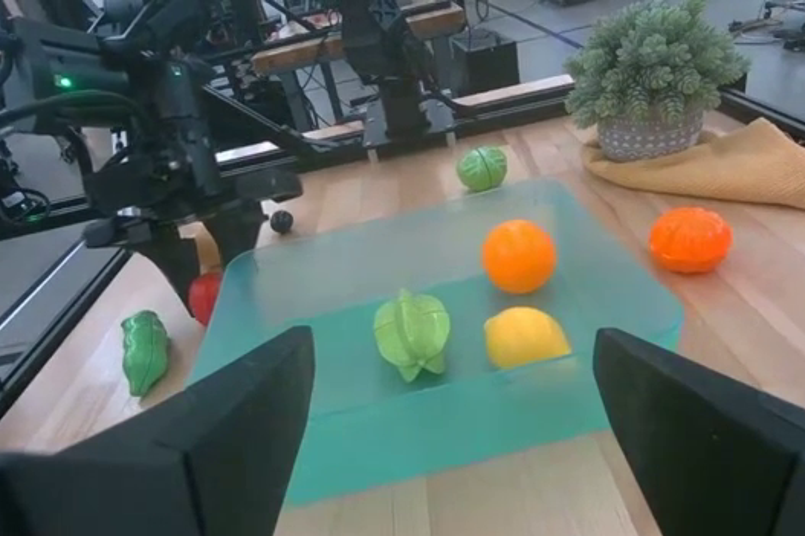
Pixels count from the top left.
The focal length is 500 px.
remaining stroke from fingertips to the yellow lemon: 0.16 metres.
remaining end effector advance to the orange seen at column 518, row 245: 0.24 metres.
sideways offset of the tan cloth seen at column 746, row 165 from fingertips: 0.27 metres right.
the tan cloth distance from lens: 0.41 metres.
